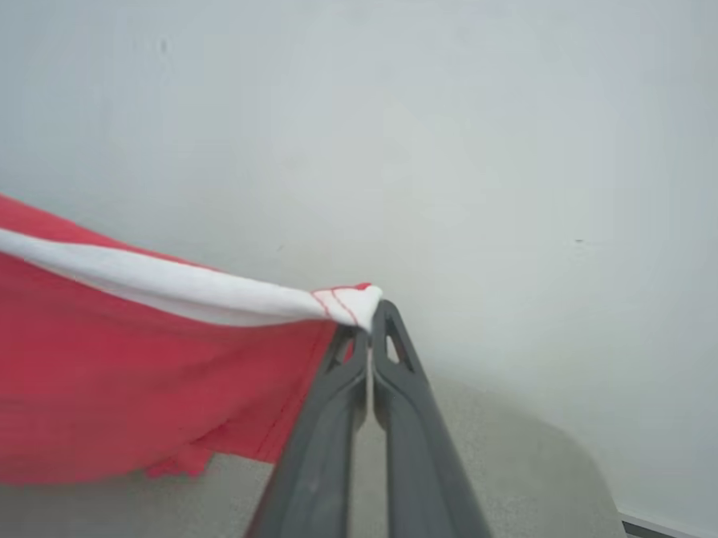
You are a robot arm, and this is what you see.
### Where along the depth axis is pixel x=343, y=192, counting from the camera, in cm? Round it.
54 cm

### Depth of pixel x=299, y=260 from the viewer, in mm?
598 mm

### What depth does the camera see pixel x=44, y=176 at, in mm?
627 mm

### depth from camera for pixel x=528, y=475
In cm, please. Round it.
42 cm

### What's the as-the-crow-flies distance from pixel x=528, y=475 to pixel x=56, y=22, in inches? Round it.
32 in

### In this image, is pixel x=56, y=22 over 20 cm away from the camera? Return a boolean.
true

